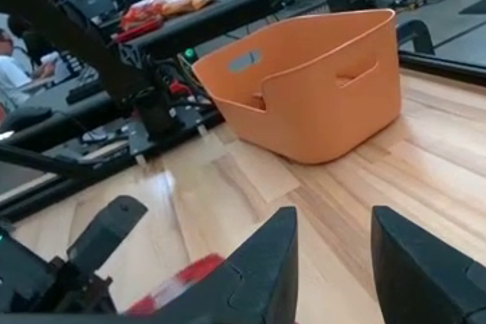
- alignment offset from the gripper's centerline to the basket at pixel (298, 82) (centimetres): left: 1; down: 4
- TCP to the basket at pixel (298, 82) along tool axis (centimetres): 34
